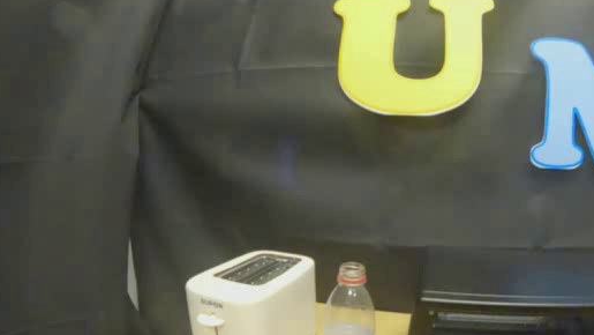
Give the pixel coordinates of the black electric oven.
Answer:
[541, 320]

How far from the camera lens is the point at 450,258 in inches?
20.36

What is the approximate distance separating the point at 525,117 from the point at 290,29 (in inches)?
23.01

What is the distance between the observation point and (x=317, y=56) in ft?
2.64

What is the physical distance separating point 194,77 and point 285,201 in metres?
0.42

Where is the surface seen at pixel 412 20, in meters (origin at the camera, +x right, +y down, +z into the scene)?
(0.244, -0.387, 0.751)

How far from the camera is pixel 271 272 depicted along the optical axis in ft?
1.82

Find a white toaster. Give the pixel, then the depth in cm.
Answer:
(250, 309), 44.7 cm

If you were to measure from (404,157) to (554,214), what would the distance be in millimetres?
351

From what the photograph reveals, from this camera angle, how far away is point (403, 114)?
725mm

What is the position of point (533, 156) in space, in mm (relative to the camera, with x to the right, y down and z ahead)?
(475, -32, 638)

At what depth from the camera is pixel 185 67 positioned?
35.30 inches

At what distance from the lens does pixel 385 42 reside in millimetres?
755

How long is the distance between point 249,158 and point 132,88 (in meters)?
0.38

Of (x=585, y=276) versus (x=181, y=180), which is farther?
(x=181, y=180)

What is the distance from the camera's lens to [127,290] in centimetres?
83.9

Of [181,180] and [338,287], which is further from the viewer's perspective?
[181,180]

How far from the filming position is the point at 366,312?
41.1 cm

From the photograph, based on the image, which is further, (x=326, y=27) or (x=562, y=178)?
(x=326, y=27)
